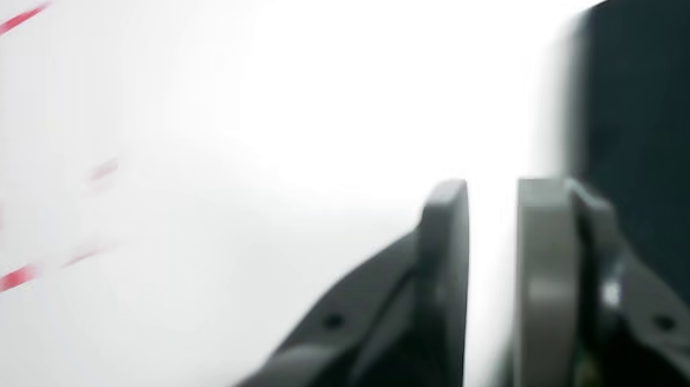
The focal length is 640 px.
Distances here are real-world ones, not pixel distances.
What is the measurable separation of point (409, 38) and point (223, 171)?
0.094 metres

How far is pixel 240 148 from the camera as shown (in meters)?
0.285

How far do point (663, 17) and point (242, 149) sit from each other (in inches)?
6.73

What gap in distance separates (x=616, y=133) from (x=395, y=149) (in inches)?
3.21

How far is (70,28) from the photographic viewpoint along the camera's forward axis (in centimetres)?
38.1

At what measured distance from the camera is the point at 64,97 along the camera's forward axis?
364mm

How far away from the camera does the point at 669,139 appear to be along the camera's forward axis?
0.605 ft

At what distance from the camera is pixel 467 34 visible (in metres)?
0.239

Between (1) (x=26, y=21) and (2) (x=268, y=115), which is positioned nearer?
(2) (x=268, y=115)

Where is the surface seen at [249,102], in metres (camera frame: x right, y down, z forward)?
(-0.037, -0.037, 0.291)

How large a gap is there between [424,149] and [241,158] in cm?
8.4

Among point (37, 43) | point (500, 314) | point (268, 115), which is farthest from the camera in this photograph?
point (37, 43)

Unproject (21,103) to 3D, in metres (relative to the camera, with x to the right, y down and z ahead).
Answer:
(-0.158, -0.044, 0.383)

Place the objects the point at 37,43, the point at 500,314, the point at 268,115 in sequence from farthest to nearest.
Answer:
1. the point at 37,43
2. the point at 268,115
3. the point at 500,314

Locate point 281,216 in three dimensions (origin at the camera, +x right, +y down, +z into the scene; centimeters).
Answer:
(-2.3, 0.9, 26.1)

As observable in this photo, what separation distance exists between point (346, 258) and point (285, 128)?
66mm

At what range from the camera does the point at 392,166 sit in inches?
9.42

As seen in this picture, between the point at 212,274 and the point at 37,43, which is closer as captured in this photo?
the point at 212,274

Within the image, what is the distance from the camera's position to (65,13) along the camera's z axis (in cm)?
38.8

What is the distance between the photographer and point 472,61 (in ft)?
0.769

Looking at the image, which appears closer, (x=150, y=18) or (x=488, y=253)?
(x=488, y=253)

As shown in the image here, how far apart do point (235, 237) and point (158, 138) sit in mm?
71

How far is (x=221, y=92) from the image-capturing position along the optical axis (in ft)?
0.991
